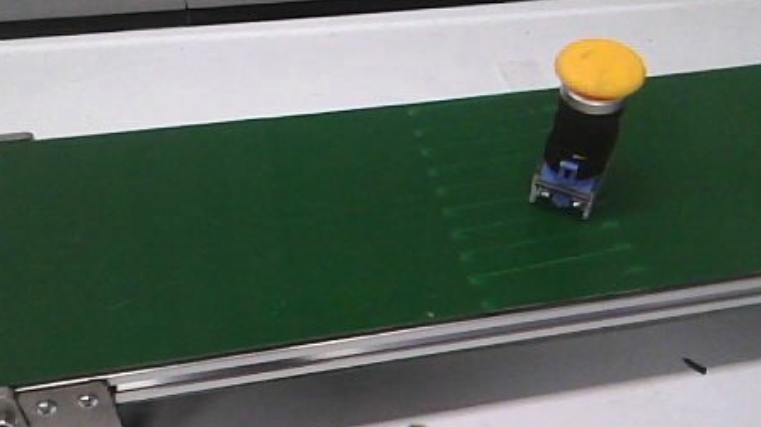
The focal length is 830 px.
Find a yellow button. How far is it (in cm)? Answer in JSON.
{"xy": [596, 67], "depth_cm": 33.8}
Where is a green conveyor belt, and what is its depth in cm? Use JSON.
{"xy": [45, 261], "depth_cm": 36.8}
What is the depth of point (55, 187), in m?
0.397
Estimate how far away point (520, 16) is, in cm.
63.2
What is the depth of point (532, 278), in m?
0.372
